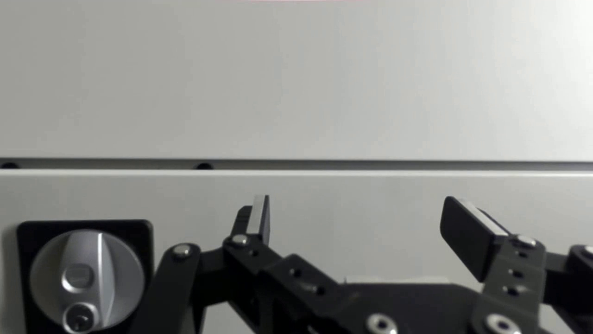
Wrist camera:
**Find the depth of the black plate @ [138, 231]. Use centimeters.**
24.0 centimetres.

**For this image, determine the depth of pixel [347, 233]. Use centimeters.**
26.1 centimetres.

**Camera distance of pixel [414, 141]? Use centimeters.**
27.3 centimetres.

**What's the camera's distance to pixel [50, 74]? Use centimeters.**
23.0 centimetres.

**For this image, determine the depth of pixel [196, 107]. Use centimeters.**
24.4 centimetres.

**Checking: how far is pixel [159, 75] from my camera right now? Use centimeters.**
23.9 centimetres.

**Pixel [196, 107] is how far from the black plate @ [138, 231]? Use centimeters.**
10.4 centimetres.

